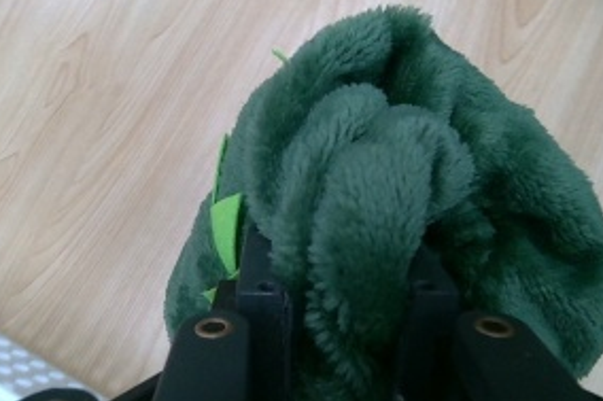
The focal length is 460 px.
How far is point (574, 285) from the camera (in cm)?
8.6
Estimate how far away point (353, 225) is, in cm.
7.4
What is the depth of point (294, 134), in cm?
8.4
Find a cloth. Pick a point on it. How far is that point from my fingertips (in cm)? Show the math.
Where the fingertips would meet: pixel (319, 259), depth ≈ 11.4 cm
Cloth: pixel (387, 158), depth ≈ 7.3 cm
Ahead = object depth - fingertip depth = 7.3 - 11.4 = -4.1 cm
Right of the fingertips ≈ 0.7 cm
Down from the fingertips ≈ -1.9 cm
Total distance = √(ahead² + right² + down²) = √((-4.1)² + 0.7² + (-1.9)²) = 4.6 cm
